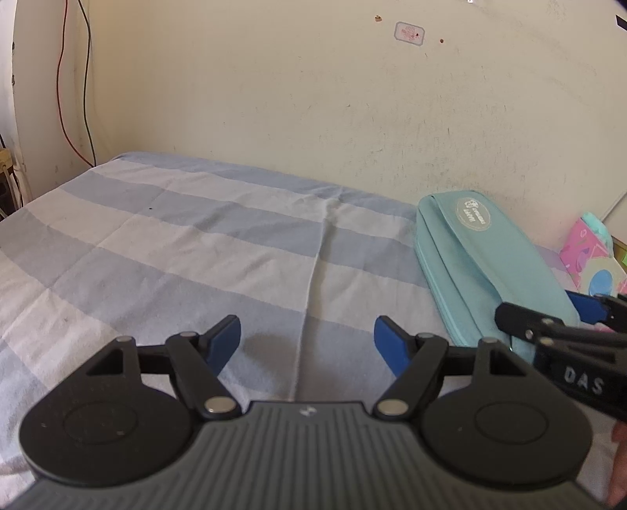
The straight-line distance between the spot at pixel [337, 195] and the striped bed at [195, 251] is 18.7 centimeters.
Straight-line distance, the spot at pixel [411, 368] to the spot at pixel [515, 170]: 36.8 centimeters.
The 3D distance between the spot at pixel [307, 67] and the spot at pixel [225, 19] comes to 13.5 centimeters.
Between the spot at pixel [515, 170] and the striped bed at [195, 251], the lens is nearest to the striped bed at [195, 251].
